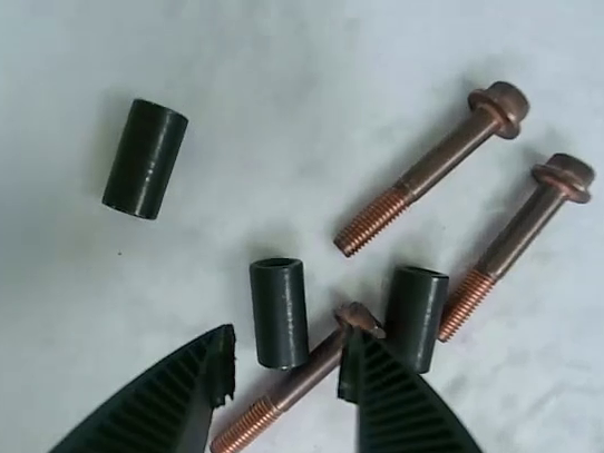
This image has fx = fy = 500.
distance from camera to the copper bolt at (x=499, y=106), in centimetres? 15.6 centimetres
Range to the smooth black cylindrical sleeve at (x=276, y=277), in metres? 0.161 metres
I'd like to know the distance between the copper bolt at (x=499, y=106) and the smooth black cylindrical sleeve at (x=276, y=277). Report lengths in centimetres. 8.7 centimetres
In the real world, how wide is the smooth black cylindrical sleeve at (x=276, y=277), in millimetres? 17 millimetres
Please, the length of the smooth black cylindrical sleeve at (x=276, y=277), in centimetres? 3.7 centimetres
